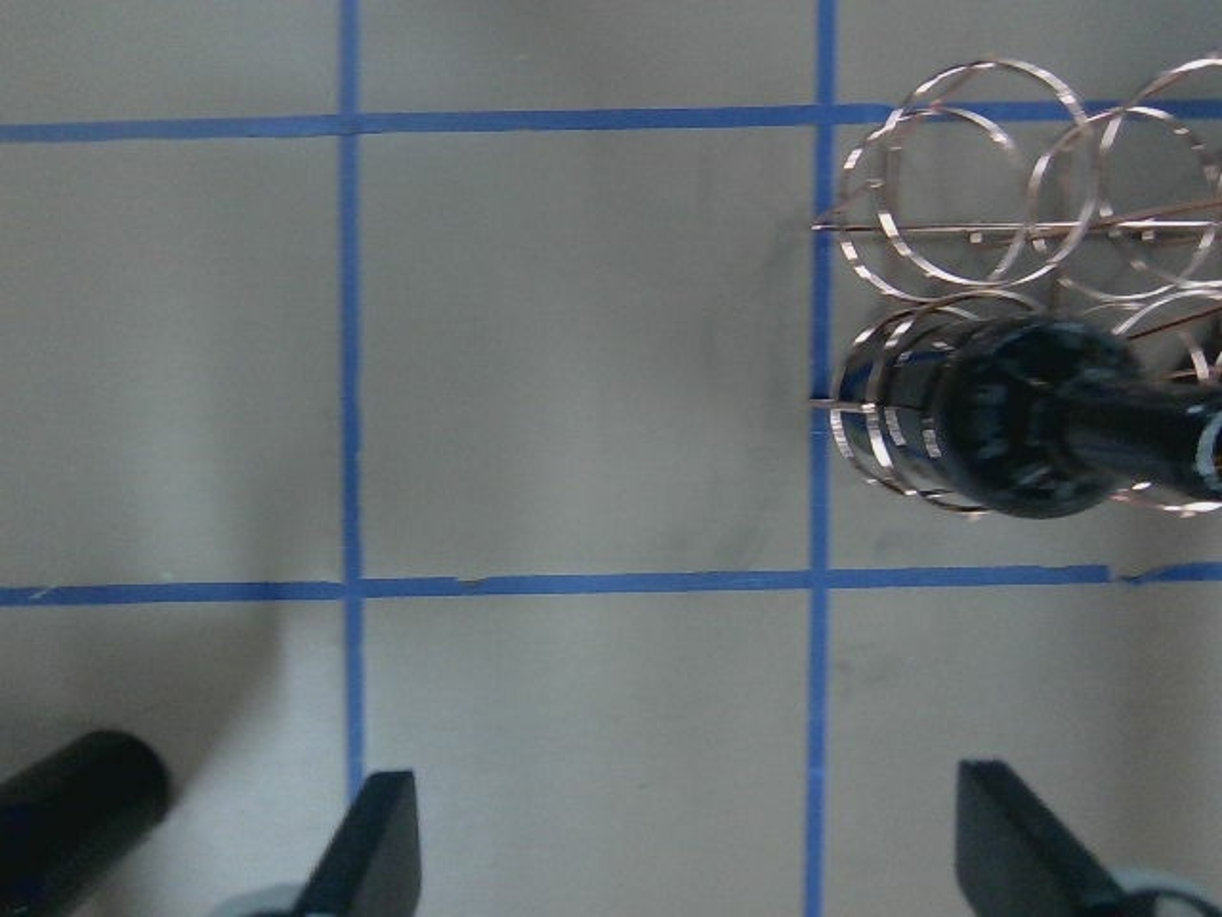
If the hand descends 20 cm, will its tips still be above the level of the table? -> yes
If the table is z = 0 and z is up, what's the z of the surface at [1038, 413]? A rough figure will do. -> 19 cm
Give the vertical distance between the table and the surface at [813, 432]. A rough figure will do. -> 0 cm
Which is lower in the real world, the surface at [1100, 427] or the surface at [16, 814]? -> the surface at [16, 814]
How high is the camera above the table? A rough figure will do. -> 46 cm
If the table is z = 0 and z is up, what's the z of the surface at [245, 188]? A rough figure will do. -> 0 cm
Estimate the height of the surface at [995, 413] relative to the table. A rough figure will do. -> 17 cm
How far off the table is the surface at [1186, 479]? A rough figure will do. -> 25 cm
